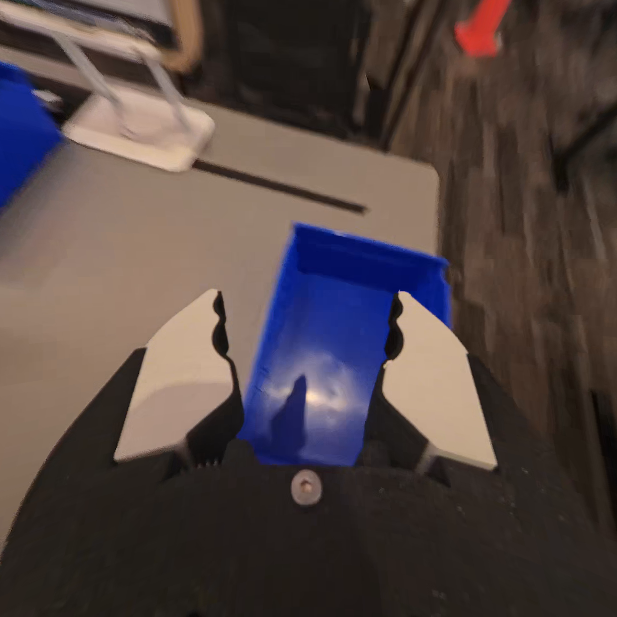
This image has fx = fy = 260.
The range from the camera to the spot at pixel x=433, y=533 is 4.4 centimetres.
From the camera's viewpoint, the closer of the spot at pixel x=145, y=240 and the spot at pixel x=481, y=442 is the spot at pixel x=481, y=442.
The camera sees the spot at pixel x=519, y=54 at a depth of 229.6 centimetres.
